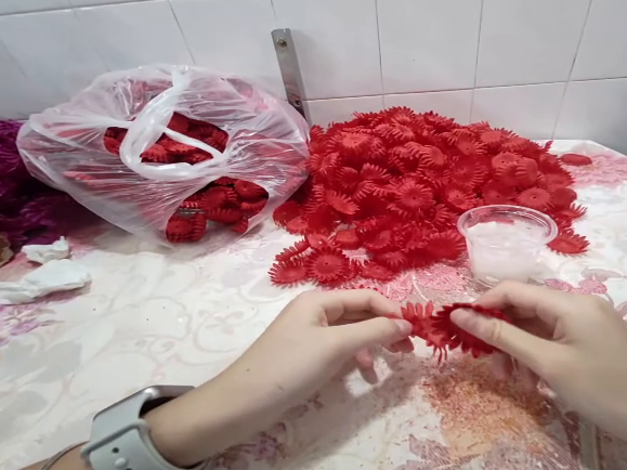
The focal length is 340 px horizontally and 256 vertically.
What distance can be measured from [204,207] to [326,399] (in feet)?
0.967

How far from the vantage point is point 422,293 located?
0.288 metres

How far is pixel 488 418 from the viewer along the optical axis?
19.8cm

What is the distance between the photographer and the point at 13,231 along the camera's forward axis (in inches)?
17.88

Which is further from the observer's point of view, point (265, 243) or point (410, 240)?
point (265, 243)

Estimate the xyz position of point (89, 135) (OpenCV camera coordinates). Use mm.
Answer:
(-220, -132, 360)

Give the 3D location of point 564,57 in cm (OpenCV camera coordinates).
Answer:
(38.0, -35.7, 43.6)

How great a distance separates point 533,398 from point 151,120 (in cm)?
38.3

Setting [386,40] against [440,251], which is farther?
[386,40]

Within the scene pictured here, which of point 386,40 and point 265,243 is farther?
point 386,40

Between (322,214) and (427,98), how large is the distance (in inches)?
13.89

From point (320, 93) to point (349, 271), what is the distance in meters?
0.423

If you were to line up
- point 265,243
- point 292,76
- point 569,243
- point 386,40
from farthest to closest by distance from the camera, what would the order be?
point 292,76 > point 386,40 > point 265,243 > point 569,243

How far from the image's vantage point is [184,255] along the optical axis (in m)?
0.397

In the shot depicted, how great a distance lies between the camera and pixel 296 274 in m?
0.331

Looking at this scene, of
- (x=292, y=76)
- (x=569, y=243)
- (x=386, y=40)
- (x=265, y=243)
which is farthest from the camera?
(x=292, y=76)

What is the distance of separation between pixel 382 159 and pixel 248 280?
0.708 feet

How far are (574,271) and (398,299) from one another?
15.3cm

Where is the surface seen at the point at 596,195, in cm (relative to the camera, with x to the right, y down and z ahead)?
(33.5, -5.9, 36.3)

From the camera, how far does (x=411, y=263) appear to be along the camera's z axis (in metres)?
0.315

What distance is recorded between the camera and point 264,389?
0.173 m

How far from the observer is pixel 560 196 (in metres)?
0.336

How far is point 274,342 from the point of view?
0.189 meters
